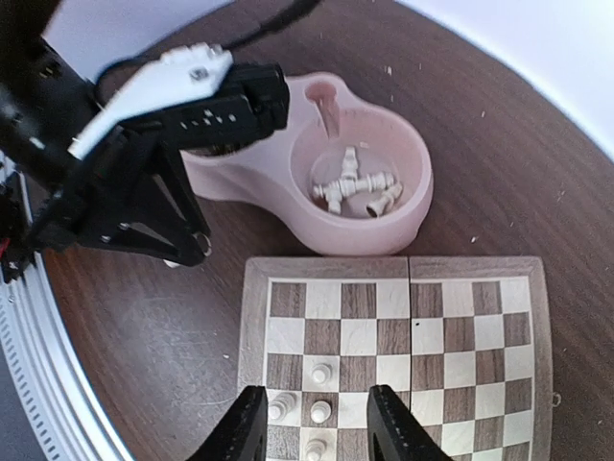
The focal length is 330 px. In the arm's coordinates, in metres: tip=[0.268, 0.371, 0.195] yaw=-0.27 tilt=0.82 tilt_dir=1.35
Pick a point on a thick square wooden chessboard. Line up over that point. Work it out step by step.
Thick square wooden chessboard: pixel (455, 333)
Where the gripper would land: (328, 376)
Offset right in the picture ≈ 0.109 m
Offset up in the picture ≈ 0.027 m
Picture right, in the arm's axes = (cos(yaw), sin(yaw)) = (cos(-0.27), sin(-0.27)) = (0.964, -0.267)
Picture up, in the arm's axes = (-sin(yaw), cos(yaw)) = (0.267, 0.964)
Move = offset right · picture right + offset up · picture up = 0.109 · (0.964, -0.267) + 0.027 · (0.267, 0.964) = (0.112, -0.003) m
New position = tip + move = (0.268, 0.371) + (0.112, -0.003) = (0.380, 0.368) m
Length of the move = √(0.112² + (-0.003)²) = 0.112 m
Lined up already (within 0.02 m)? 0.112 ≥ 0.02, so no
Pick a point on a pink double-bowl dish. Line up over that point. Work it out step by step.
Pink double-bowl dish: pixel (273, 175)
Where the gripper would land: (328, 376)
Offset right in the picture ≈ -0.042 m
Offset up in the picture ≈ 0.171 m
Picture right, in the arm's axes = (cos(yaw), sin(yaw)) = (cos(-0.27), sin(-0.27)) = (0.964, -0.267)
Picture up, in the arm's axes = (-sin(yaw), cos(yaw)) = (0.267, 0.964)
Move = offset right · picture right + offset up · picture up = -0.042 · (0.964, -0.267) + 0.171 · (0.267, 0.964) = (0.005, 0.176) m
New position = tip + move = (0.268, 0.371) + (0.005, 0.176) = (0.273, 0.547) m
Length of the move = √(0.005² + 0.176²) = 0.176 m
Lined up already (within 0.02 m)? 0.176 ≥ 0.02, so no
